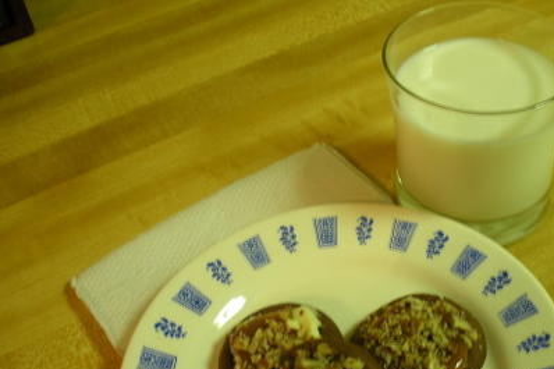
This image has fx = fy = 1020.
Prompt: The chocolate cookie at pixel (423,350) — depth? Give it in centimetres. A rough figure will do.
Response: 40 cm

Prompt: How far into the scene is the milk at pixel (472,132), counting from the camera? Give it in centimetres. A rough figure will do.
Response: 42 cm

Prompt: How far into the scene is the folded napkin at pixel (208,227), counting from the camera? Give it in centimetres. A rough figure will do.
Response: 46 cm

Prompt: Which one is closer to the lens, the surface at (188,85) or the surface at (347,245), in this image?
Response: the surface at (347,245)

Prompt: Checking: how far is the surface at (187,45) from my camera right now? Give it in centimetres. A rough figure will do.
Response: 55 cm

Prompt: I want to know how far the surface at (166,11) is from the camera. Give it in centimetres. A rough figure will do.
Response: 58 cm

Prompt: Estimate the real-world distance between the surface at (187,45) and the surface at (347,245). Give it in centimetres. A rough figure will do.
Response: 18 cm

Prompt: How far do you reckon the folded napkin at pixel (208,227) is from the chocolate cookie at pixel (423,350)? Give it in centimetres. A rough figure will do.
Response: 13 cm

